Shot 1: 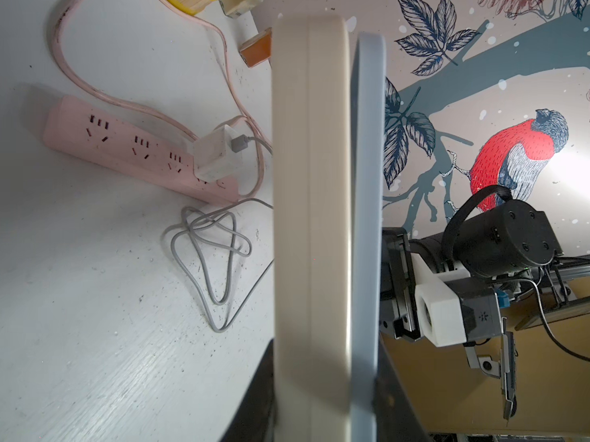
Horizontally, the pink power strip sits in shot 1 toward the left.
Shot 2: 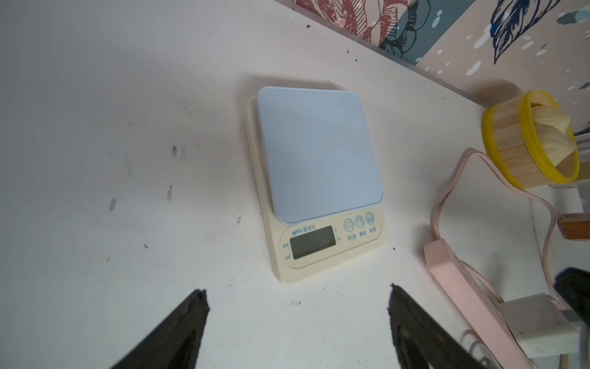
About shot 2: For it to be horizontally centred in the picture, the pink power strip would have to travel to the left.
